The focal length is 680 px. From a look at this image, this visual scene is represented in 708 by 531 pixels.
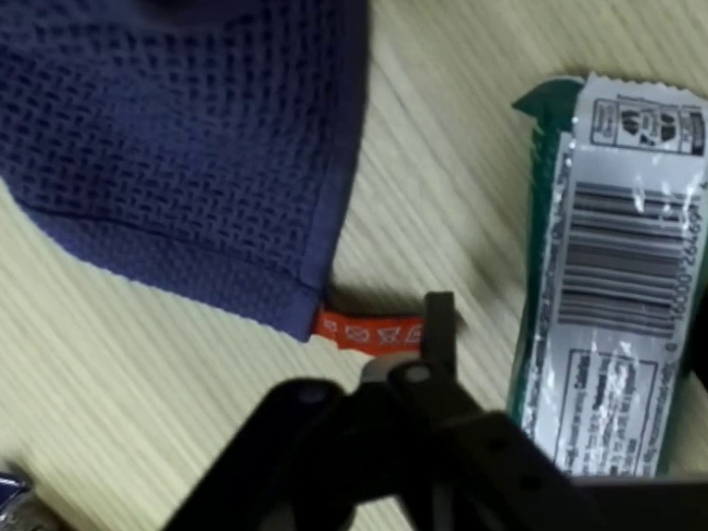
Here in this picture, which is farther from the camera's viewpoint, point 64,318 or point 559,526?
point 64,318

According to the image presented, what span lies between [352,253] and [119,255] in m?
0.07

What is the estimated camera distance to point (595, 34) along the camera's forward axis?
5.78 inches

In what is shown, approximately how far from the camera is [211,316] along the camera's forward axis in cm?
21.5

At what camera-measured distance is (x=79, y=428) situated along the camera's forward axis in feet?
0.84

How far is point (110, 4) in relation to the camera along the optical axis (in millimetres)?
114

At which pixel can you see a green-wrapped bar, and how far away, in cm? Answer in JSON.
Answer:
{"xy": [621, 281], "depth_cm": 14.2}

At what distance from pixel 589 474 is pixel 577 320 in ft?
0.13

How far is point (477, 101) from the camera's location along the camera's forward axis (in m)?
0.16

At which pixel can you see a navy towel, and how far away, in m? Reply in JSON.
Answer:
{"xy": [203, 142], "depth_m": 0.178}

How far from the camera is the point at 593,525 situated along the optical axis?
0.243 feet

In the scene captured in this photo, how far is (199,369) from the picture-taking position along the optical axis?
0.23 metres

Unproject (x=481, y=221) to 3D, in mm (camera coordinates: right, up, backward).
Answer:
(33, 11, -172)

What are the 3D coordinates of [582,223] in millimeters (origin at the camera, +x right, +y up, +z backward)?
(49, 9, -141)

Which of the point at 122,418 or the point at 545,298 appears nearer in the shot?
the point at 545,298

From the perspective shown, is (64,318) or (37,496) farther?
(37,496)

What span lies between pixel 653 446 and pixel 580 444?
1.7cm

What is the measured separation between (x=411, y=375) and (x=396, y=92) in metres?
0.08

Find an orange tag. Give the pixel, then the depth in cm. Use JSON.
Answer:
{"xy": [365, 328], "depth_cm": 18.8}

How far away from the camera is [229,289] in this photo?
0.20 meters
